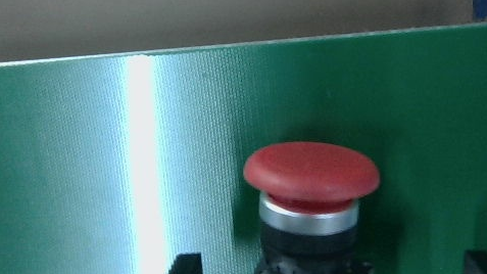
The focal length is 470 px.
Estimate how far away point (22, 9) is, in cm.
24.0
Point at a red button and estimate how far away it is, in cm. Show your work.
Pixel: (305, 177)
Opposite edges: (246, 177), (379, 177)
Span in pixels = 379 - 246 = 133 px
Physical span ~ 4.2 cm
Depth = focal length * physical span / span in pixels = 470 * 4.2 / 133 = 14.8 cm
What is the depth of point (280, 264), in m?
0.143
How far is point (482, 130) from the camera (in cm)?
15.3
